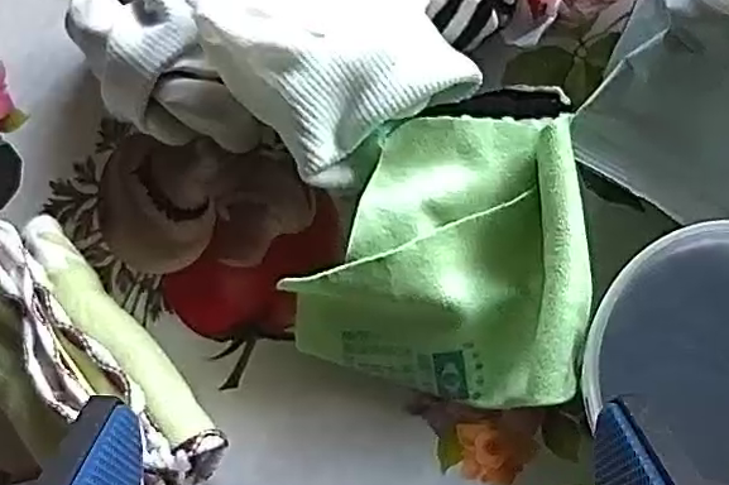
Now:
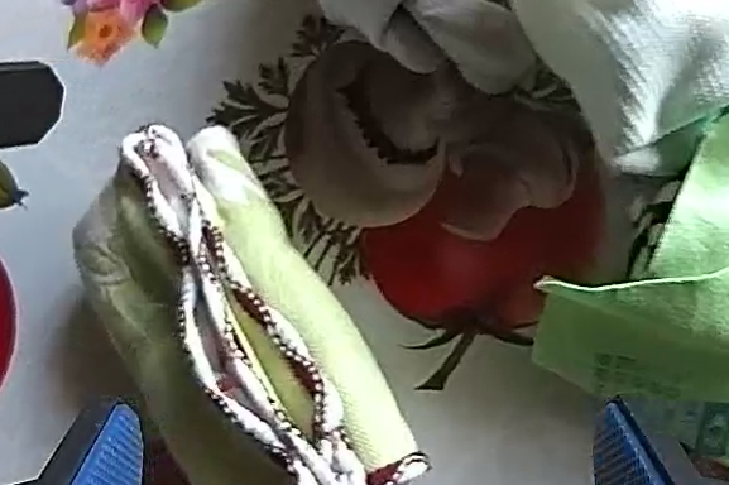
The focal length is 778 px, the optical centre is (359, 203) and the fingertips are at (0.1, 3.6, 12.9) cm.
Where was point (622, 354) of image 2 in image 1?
[359, 329]
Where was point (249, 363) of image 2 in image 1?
[76, 377]
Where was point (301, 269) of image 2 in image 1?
[113, 309]
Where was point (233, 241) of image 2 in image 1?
[58, 295]
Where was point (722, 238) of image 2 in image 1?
[400, 220]
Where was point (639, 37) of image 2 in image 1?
[306, 85]
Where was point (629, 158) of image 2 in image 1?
[322, 177]
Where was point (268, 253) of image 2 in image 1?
[85, 300]
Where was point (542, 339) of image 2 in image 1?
[301, 331]
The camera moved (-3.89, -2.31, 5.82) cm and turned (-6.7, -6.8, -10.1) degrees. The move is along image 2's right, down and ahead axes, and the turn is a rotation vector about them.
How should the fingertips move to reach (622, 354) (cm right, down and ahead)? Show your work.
Match in image 1: (359, 329)
Lens distortion: too large to triangulate
Depth ≈ 17.1 cm
Right of the camera ≈ 6.1 cm
Down from the camera ≈ 3.5 cm
Offset = (right, down, depth) - fingertips = (6.1, 3.5, 17.1) - (0.1, 3.6, 12.9) = (6.0, -0.1, 4.2) cm
Between the fingers? no
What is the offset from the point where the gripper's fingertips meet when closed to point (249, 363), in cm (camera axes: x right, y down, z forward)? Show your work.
Match in image 1: (76, 377)
Lens distortion: noticeable, but triangulation still works here
Corrected for the turn = (76, 377) rotated by (6.7, 6.8, 10.1) degrees = (163, 238)
Disparity in y = 238 - 363 = -125 px
Pixels from centre = 238 - 203 = 35 px
Depth = (focal length · move down - pixels from centre · move ahead) / disparity = (778 · (-2.31) - 35 · 5.82) / (-125) = (-1797.18 - 203.7) / (-125) = -2000.88 / (-125) = 16.0 cm
Right of the camera = (x - centre x) · depth / focal length = (249 - 359) · 16.0 / 778 = -2.3 cm
Down from the camera = (y - centre y) · depth / focal length = (363 - 203) · 16.0 / 778 = 3.3 cm
Offset = (right, down, depth) - fingertips = (-2.3, 3.3, 16.0) - (0.1, 3.6, 12.9) = (-2.4, -0.3, 3.1) cm
Between the fingers? no
